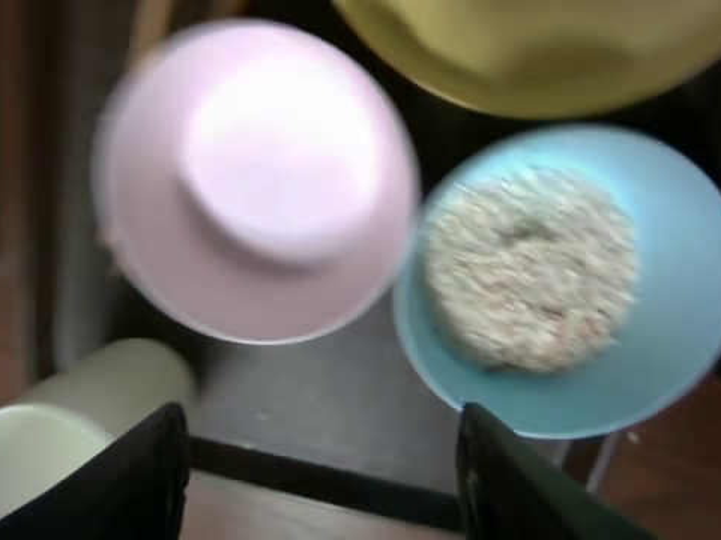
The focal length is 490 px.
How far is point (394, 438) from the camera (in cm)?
25.8
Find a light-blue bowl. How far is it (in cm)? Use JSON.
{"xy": [682, 300], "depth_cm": 19.1}
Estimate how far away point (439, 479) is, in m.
0.262
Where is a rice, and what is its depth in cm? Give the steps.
Pixel: (530, 269)
Edges: (424, 270), (636, 270)
Size in the image = 636 − 424 = 212 px
Actual size ≈ 9.2 cm
Distance from the camera = focal length × actual size ÷ size in the image = 490 × 9.2 ÷ 212 = 21.3 cm
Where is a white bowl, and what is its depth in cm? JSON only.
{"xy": [254, 171], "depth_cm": 22.6}
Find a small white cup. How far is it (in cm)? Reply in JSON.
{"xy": [51, 428], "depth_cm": 19.5}
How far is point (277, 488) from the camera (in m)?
0.271
